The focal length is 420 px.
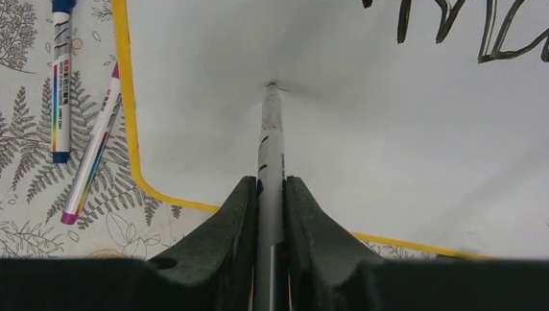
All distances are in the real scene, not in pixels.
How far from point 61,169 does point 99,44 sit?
8.8cm

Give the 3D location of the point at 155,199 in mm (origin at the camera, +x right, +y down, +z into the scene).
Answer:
(-80, 29, 280)

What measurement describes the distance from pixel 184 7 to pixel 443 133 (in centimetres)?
12.8

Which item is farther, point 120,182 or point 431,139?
point 120,182

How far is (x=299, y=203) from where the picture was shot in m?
0.114

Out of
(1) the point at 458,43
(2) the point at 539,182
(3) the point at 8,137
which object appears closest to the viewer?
(1) the point at 458,43

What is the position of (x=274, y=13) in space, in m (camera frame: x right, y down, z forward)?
(0.000, -0.054, 0.156)

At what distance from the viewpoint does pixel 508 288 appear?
0.032 m

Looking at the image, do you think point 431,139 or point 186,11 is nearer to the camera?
point 186,11

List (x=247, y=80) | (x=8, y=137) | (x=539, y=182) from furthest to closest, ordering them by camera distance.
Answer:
1. (x=8, y=137)
2. (x=539, y=182)
3. (x=247, y=80)

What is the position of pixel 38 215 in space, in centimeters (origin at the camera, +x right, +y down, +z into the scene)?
(-15.7, 4.0, 27.6)

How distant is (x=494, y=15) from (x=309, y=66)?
71 mm

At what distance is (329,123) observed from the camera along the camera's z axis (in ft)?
0.640

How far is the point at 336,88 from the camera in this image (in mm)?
179

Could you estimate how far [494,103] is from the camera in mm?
177

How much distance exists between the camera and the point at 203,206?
257 mm

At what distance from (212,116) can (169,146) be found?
3.5 cm

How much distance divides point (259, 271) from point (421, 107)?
0.377 feet

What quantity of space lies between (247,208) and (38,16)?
0.820ft

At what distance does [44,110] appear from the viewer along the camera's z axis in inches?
10.88

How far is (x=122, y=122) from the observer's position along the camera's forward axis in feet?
0.913

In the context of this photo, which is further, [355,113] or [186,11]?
[355,113]

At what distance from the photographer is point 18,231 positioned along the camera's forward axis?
275 millimetres
